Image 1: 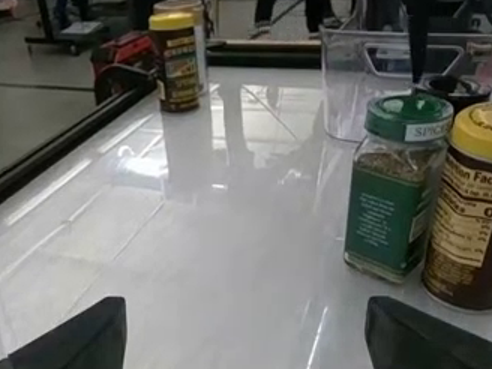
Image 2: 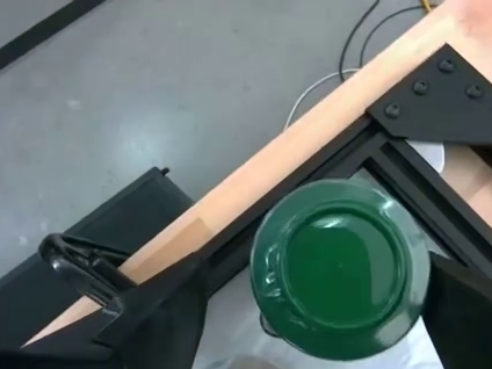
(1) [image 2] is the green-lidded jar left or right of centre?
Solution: right
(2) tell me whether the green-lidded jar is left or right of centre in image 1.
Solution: right
